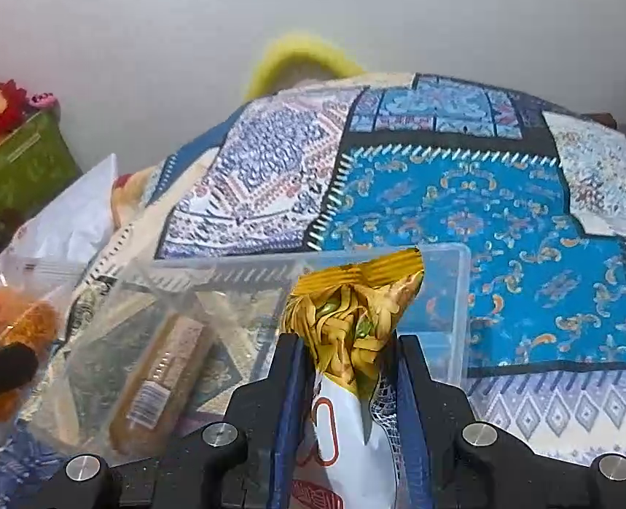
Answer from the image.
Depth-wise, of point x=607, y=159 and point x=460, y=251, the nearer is point x=460, y=251.
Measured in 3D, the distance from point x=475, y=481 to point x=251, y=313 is 30.0cm.
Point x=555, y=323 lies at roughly 25.6cm from the camera.
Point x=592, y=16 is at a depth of 98.1cm.
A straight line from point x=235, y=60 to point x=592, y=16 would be 109.4cm long.
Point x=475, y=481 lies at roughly 6.6cm from the camera.
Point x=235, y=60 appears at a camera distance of 129.7cm.
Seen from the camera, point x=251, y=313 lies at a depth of 35.5cm.
